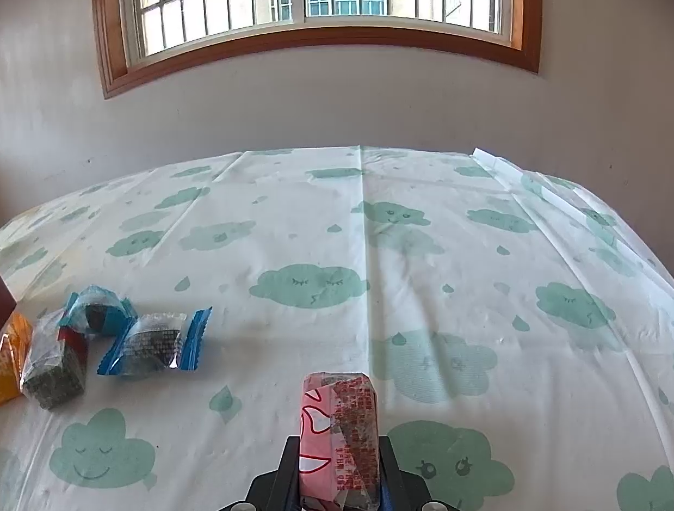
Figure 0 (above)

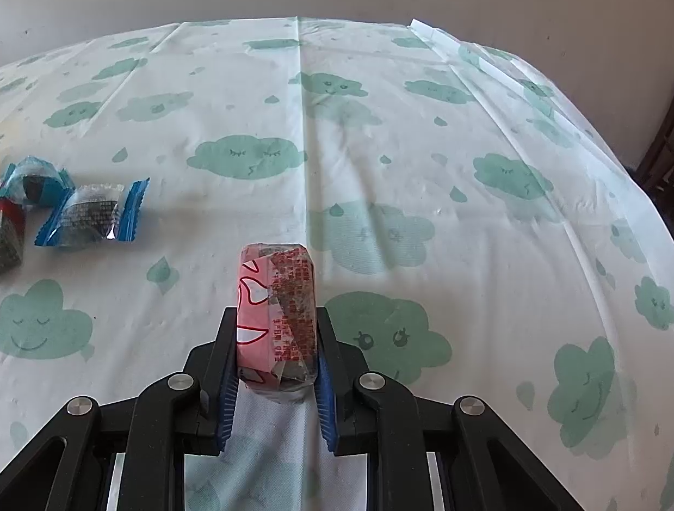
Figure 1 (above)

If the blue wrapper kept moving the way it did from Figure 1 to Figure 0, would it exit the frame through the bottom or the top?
the bottom

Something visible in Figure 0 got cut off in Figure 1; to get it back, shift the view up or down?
up

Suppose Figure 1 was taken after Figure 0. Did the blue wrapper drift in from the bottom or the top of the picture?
the bottom

